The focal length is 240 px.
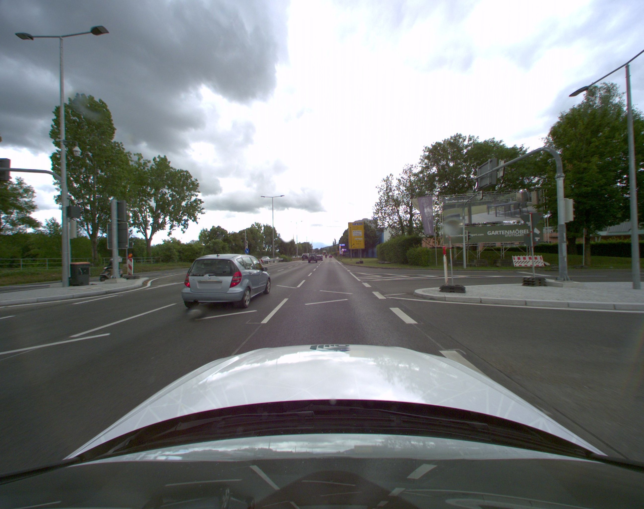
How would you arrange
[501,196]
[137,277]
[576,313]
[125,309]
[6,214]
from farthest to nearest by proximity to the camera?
[6,214] > [501,196] > [137,277] > [125,309] > [576,313]

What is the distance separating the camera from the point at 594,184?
55.6 feet

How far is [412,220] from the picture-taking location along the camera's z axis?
36.7m

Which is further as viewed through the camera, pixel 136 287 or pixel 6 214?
pixel 6 214

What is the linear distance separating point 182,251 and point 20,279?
2668 centimetres

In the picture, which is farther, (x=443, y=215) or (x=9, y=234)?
(x=9, y=234)

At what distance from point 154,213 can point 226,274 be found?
46.1 metres

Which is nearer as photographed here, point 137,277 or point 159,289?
point 159,289

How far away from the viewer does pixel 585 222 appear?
777 inches

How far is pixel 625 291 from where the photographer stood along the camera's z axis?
8.24m

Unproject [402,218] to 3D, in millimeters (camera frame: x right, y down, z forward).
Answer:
(12538, -5694, 39963)

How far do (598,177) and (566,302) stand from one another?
53.5 ft

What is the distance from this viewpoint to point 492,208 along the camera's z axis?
22153 millimetres

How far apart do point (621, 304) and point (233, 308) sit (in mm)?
10469

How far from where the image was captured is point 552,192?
20.6m

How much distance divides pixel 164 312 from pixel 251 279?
8.09 feet

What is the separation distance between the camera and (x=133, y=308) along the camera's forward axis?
7252 millimetres

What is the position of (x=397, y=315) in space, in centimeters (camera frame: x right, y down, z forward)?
(184, 159, 627)

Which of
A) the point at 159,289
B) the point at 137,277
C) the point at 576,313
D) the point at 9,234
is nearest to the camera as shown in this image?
the point at 576,313

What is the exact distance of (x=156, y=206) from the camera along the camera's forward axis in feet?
138

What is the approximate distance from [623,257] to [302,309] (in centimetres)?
3292

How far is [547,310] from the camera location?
6.62m

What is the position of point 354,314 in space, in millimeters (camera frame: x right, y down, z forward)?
(757, 1600, 6426)
